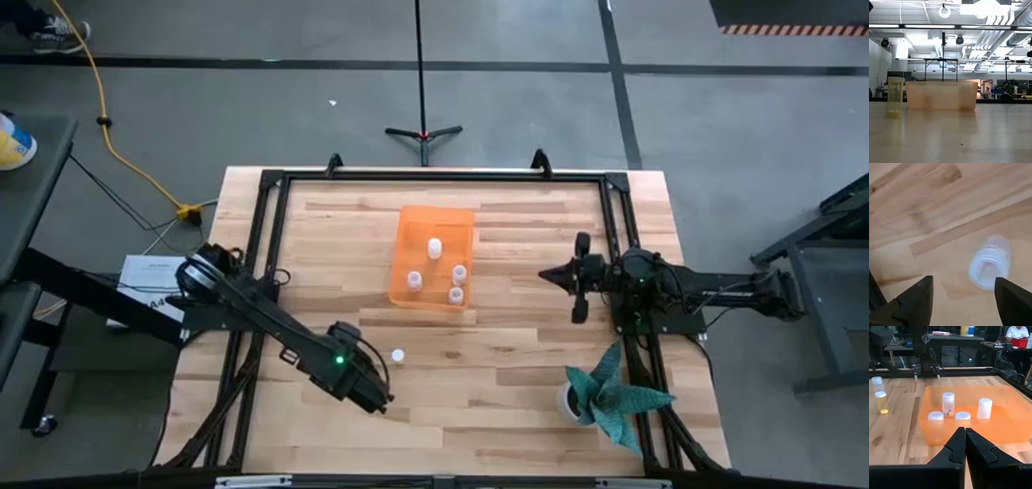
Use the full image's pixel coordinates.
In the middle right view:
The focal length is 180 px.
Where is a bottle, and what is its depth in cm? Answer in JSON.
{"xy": [989, 267], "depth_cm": 14.1}
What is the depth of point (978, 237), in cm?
20.2
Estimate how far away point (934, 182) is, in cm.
19.5
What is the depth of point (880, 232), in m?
0.241
